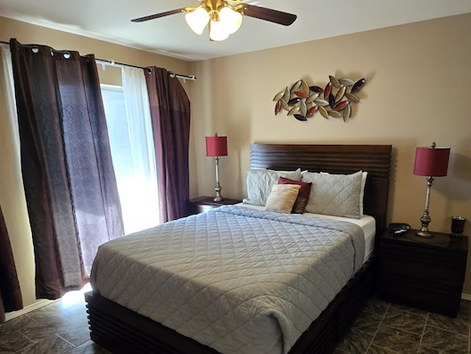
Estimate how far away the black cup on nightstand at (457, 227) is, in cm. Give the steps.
Edge pixels: (458, 216), (458, 236)
Real span ≈ 17.0 cm
Span in pixels = 236 − 216 = 20 px
Focal length ≈ 320 px
Depth = focal length × real span / span in pixels = 320 × 17.0 / 20 = 272.0 cm
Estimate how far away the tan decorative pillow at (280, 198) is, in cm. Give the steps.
Edge pixels: (265, 210), (299, 186)
Real span ≈ 40.6 cm
Span in pixels = √((299 − 265)² + (210 − 186)²) = 42 px
Depth = focal length × real span / span in pixels = 320 × 40.6 / 42 = 309.3 cm
